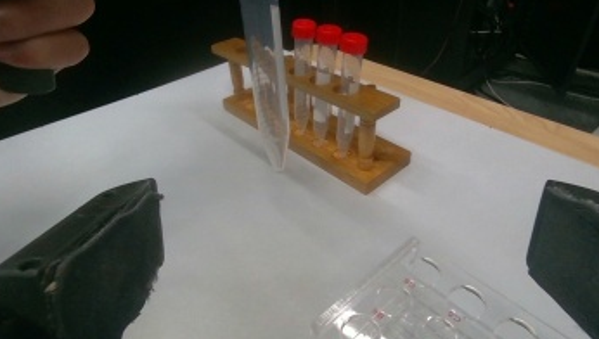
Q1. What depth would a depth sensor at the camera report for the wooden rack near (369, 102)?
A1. 30.6 cm

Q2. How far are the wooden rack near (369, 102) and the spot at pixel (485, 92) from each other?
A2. 165.0 cm

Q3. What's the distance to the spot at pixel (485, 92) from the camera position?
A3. 171.6 cm

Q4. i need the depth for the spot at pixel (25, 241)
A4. 32.2 cm

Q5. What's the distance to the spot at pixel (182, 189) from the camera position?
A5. 36.6 cm

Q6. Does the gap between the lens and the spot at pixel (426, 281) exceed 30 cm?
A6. No

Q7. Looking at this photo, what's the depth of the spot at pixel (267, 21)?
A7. 16.1 cm

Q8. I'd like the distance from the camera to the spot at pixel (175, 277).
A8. 28.4 cm

